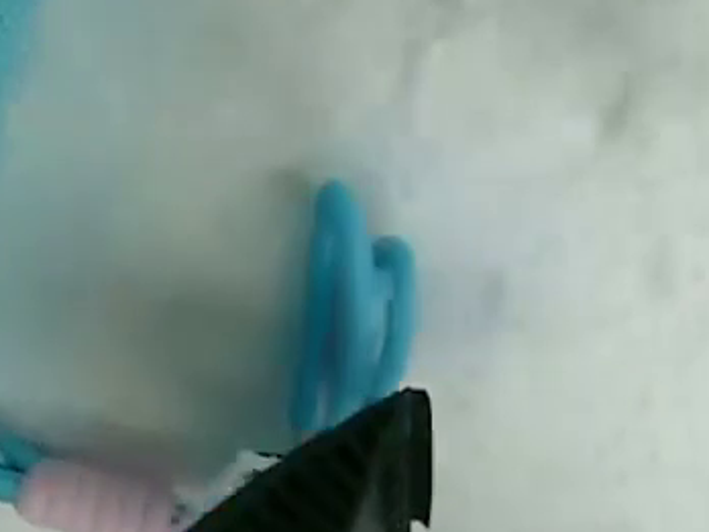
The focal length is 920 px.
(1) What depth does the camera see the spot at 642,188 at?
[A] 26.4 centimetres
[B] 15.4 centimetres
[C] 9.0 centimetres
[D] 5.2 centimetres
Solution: [B] 15.4 centimetres
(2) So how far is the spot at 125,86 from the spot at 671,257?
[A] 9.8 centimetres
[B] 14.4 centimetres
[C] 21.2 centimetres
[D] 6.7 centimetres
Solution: [A] 9.8 centimetres
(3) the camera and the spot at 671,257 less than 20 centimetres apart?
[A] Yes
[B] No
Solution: [A] Yes
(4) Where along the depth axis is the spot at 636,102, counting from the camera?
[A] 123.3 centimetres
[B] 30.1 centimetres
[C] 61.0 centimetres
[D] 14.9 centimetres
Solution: [D] 14.9 centimetres
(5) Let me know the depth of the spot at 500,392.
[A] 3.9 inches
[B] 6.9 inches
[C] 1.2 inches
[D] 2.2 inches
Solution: [B] 6.9 inches
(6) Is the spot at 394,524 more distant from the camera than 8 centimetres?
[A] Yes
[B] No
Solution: [A] Yes
